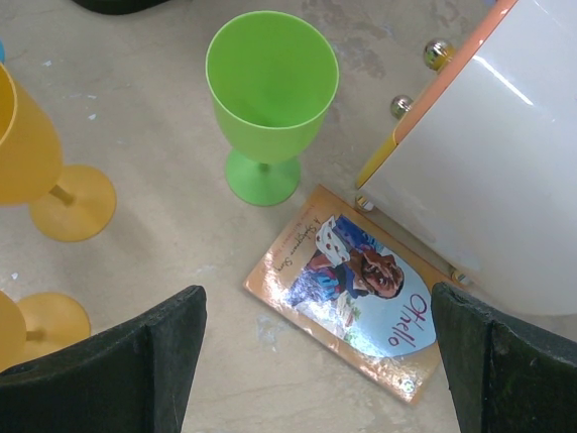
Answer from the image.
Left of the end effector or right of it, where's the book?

Right, judging by the image.

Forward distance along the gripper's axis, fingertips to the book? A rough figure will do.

14 centimetres more.

